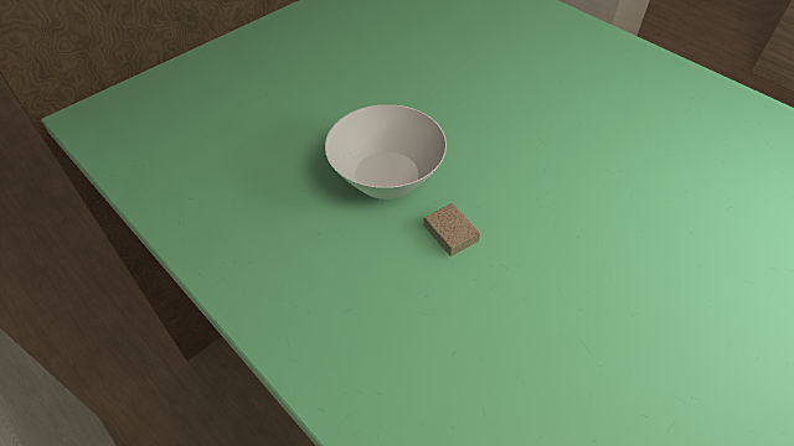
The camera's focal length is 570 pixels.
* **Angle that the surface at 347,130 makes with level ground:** 61°
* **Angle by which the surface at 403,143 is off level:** 57°
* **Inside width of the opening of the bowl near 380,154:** 15 cm
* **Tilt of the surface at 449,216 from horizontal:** 0°
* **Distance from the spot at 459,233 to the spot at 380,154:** 18 cm
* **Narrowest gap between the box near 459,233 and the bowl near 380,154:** 4 cm
